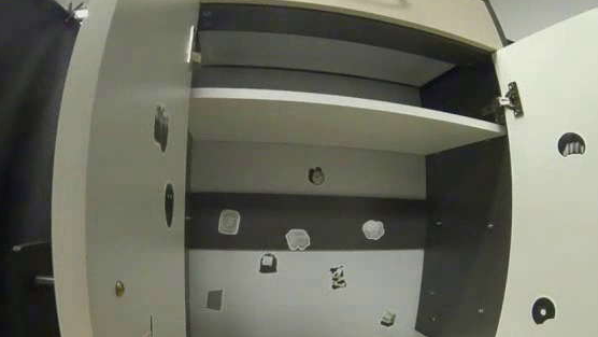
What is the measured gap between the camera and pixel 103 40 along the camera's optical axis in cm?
10.6

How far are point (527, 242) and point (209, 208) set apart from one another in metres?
0.504

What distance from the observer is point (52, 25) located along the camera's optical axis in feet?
2.213

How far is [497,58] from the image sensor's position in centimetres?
44.8

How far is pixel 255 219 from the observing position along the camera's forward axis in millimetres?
584

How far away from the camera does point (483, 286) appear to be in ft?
1.433

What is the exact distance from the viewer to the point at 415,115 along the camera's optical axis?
0.420m

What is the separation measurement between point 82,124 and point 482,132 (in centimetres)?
49.6

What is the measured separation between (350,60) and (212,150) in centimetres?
30.8

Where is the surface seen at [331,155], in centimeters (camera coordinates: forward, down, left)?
(62.3, -2.8, -6.0)

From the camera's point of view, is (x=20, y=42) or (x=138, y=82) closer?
(x=138, y=82)

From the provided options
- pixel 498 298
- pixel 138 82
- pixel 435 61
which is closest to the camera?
pixel 138 82

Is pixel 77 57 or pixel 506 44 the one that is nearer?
pixel 77 57

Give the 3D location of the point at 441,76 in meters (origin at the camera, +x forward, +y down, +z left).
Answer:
(0.609, -0.211, -0.277)

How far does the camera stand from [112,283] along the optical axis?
0.371ft

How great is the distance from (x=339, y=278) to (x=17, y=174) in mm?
727

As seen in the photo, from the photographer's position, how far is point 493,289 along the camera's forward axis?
41.4 cm

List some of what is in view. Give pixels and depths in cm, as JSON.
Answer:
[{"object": "open shoe cabinet", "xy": [316, 130], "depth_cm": 52.0}]
